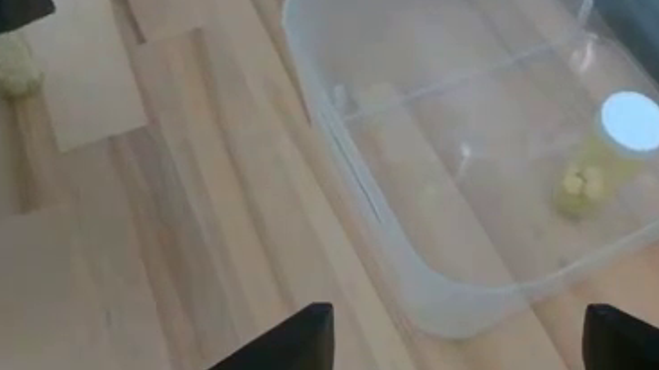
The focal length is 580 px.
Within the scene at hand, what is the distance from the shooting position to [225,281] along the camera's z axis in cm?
25.2

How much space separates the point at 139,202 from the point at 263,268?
0.214 ft

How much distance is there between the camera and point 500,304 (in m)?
0.236

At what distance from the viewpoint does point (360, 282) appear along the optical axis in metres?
0.248

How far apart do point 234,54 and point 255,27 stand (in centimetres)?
2.1

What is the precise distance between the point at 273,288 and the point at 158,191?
0.072 m

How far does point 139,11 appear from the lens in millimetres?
333

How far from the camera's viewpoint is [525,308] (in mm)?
238

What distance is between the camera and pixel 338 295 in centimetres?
24.6

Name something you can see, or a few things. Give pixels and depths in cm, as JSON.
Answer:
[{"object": "white cap", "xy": [631, 123], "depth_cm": 20.7}]

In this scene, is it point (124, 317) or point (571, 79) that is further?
point (571, 79)

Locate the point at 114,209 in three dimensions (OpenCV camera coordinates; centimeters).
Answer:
(-9.3, 1.1, 27.2)

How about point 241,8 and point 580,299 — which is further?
point 241,8

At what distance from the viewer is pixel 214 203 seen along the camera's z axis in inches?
10.66

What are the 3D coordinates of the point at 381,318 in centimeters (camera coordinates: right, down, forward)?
(2.2, 5.6, 23.9)

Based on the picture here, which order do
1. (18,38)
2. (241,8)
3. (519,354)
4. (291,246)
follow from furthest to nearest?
(241,8)
(18,38)
(291,246)
(519,354)

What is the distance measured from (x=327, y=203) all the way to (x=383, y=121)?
54mm

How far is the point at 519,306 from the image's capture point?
0.238 m
